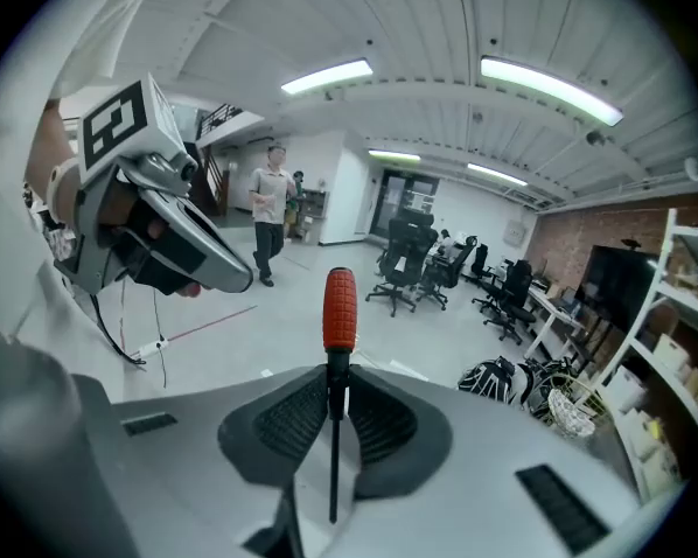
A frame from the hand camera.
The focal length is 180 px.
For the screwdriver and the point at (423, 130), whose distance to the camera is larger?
point at (423, 130)
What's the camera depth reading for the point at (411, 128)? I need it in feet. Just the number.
8.2
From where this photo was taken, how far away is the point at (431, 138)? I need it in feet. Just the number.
8.6
